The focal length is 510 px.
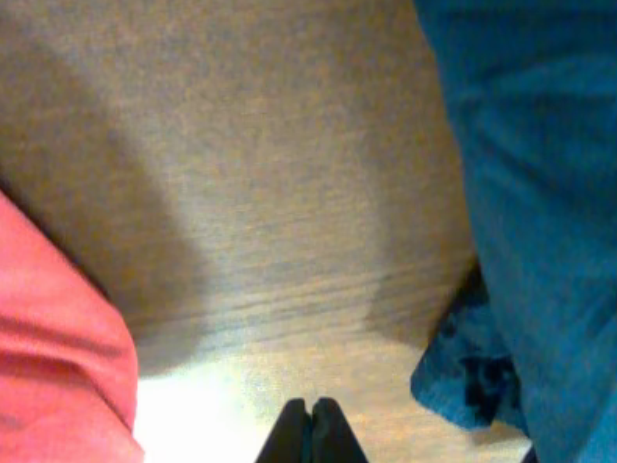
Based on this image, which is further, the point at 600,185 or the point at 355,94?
the point at 355,94

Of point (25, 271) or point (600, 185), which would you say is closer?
point (600, 185)

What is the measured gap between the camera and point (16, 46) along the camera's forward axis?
0.195 metres

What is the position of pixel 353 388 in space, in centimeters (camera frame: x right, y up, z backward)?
(2.4, -8.3, -26.4)

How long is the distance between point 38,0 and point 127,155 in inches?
2.47

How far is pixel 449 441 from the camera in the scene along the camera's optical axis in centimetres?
28.0

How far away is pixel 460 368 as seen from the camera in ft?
0.778

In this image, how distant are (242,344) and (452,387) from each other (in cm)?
10.5

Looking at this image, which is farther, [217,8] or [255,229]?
[255,229]

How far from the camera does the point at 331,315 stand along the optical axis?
0.802 feet

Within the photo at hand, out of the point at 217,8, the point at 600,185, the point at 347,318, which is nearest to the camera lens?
the point at 600,185

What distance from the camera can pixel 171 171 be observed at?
215 mm

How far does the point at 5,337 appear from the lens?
0.638 feet

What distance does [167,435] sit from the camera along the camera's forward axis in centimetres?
28.2

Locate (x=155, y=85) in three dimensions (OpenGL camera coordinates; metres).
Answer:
(-0.059, 0.057, -0.200)

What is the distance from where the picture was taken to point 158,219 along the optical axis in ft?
0.737

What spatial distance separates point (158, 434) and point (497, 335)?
19.1 centimetres

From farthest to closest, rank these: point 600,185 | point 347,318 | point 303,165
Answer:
1. point 347,318
2. point 303,165
3. point 600,185

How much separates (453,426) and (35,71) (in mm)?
263

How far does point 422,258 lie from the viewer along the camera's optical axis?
23.0cm

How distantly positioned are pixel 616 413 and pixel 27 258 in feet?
0.712

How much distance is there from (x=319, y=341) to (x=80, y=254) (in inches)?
4.72

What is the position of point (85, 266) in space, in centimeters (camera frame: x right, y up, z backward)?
(-10.3, -1.6, -23.5)
